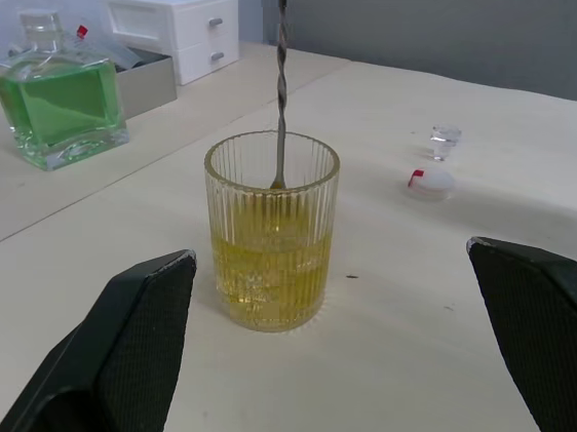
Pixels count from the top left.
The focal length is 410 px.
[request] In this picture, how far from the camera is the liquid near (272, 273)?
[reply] 213mm
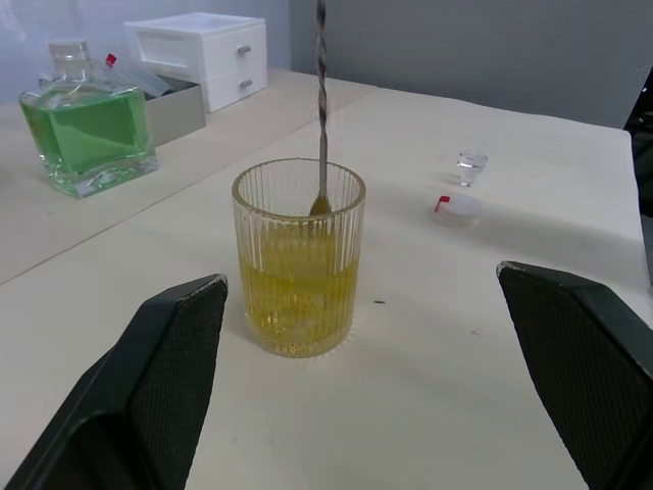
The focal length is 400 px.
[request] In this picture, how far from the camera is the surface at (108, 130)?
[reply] 372mm
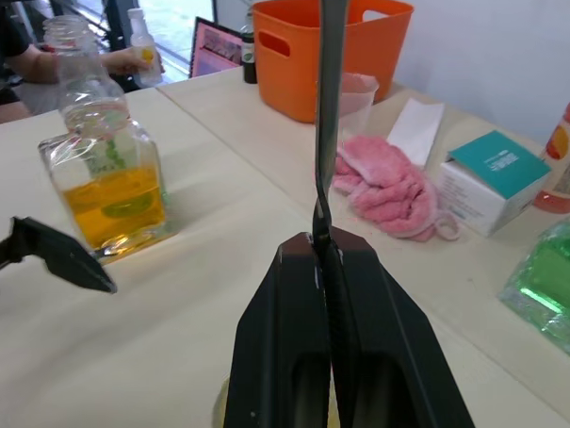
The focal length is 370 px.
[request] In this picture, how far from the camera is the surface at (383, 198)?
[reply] 405mm
